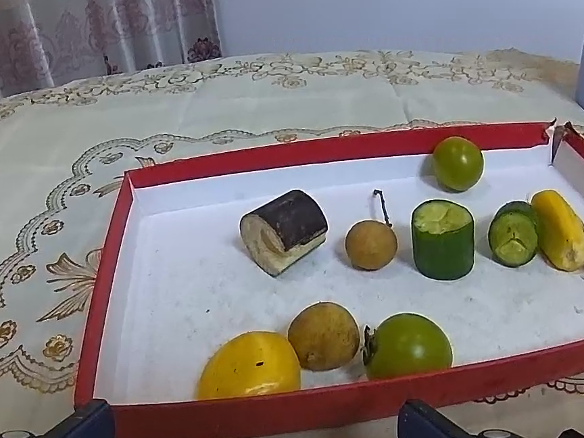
An arrow in the image starts at the green tomato at (409, 343) and ends at the yellow tomato at (255, 364). Ignoring vertical movement, which way does it point, right or left?
Left
Would pulling the yellow tomato at (255, 364) toward the green tomato at (409, 343) mean dragging it to the right in the image?
Yes
